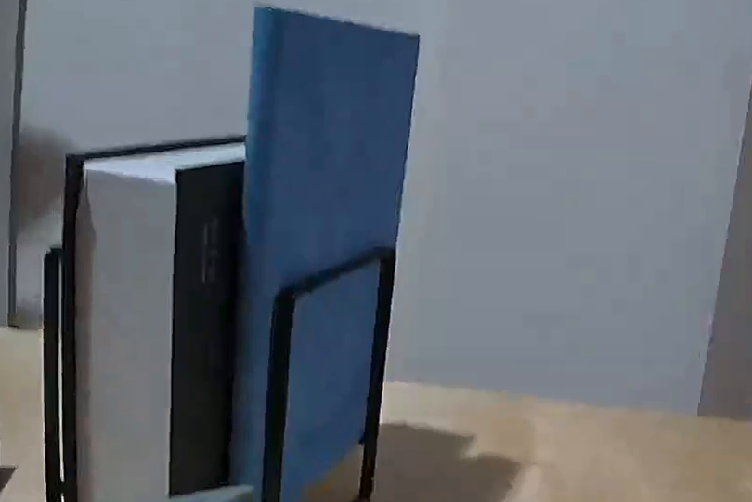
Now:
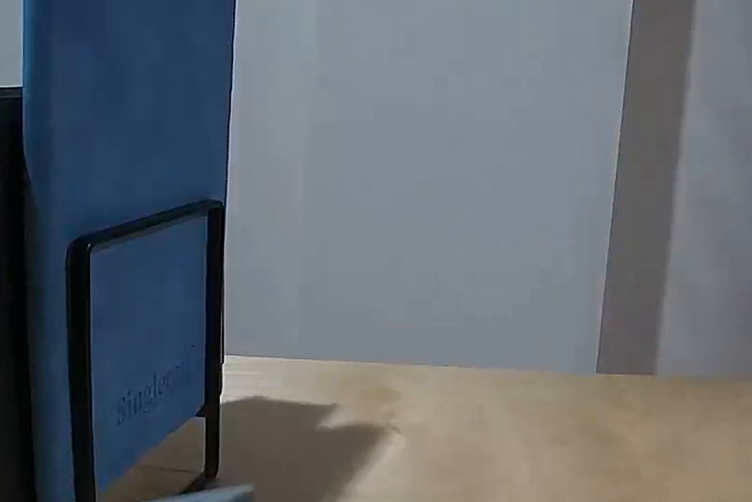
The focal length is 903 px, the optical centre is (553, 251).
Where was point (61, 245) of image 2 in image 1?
[270, 294]
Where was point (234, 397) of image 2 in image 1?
[385, 424]
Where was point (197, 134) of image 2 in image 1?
[379, 186]
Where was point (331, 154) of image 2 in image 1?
[454, 172]
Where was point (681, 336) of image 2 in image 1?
out of view
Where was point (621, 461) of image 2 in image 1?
out of view
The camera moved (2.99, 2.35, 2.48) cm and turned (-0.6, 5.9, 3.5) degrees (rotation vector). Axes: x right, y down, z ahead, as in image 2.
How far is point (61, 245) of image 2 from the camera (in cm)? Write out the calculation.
Match in image 1: (270, 294)
Lens distortion: too large to triangulate
Depth ≈ 30.5 cm
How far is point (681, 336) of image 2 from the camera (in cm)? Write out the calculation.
Match in image 1: out of view, so can't triangulate
Depth ≈ 174.1 cm
